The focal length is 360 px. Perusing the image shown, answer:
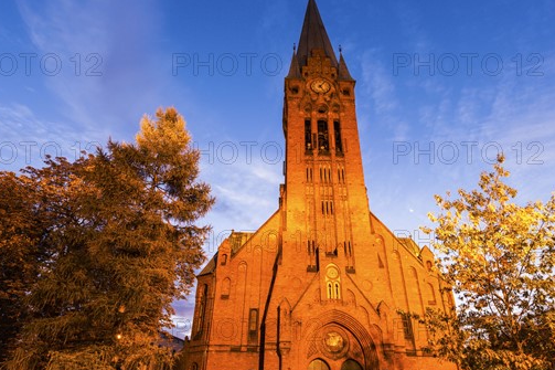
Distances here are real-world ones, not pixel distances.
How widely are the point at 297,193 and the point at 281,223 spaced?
2.60m

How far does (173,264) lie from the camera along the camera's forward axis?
1508 cm

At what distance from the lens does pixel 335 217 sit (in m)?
27.3

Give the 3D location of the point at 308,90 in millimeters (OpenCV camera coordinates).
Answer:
(2839, -8714, 33031)

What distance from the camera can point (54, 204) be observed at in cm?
1899

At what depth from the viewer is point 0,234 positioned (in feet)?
55.3

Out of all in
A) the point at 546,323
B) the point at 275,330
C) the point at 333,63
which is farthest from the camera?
the point at 333,63

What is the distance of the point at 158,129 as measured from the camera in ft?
56.9

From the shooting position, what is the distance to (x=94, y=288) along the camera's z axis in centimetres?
1410

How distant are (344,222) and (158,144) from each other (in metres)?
15.6

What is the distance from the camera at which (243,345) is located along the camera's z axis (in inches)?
923

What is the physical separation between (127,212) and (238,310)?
12.7m

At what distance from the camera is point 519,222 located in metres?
11.2

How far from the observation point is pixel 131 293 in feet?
44.6

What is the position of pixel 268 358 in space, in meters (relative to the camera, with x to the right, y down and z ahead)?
(-0.53, 10.39, 21.70)

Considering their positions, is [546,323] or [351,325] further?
[351,325]

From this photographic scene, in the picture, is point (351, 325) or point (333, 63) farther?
point (333, 63)

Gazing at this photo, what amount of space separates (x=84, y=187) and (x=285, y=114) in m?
20.9

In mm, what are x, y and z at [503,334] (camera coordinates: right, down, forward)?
(7355, 4839, 11693)

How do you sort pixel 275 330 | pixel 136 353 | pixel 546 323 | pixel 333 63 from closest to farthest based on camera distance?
pixel 546 323
pixel 136 353
pixel 275 330
pixel 333 63

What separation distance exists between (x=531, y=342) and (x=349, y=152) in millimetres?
20453

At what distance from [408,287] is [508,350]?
15.6 meters

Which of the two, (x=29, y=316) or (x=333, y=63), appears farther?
(x=333, y=63)
